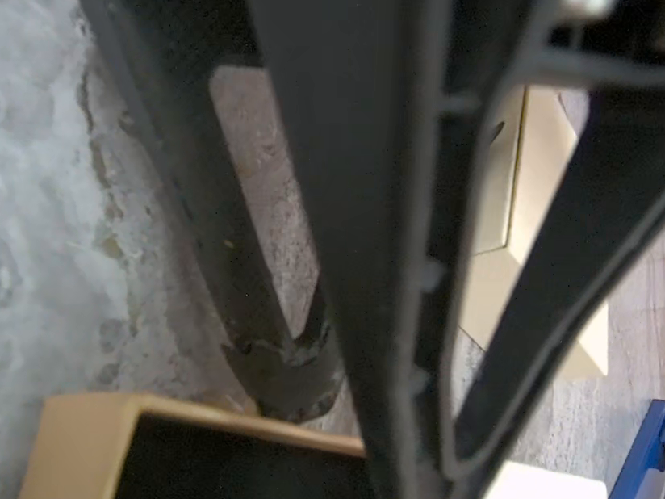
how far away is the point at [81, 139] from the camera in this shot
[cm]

10.4

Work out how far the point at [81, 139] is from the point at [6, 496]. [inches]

2.3

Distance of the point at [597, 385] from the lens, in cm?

28.8

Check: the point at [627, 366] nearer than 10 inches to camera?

no

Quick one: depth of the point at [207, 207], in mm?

83

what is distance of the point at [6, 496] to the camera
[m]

0.082

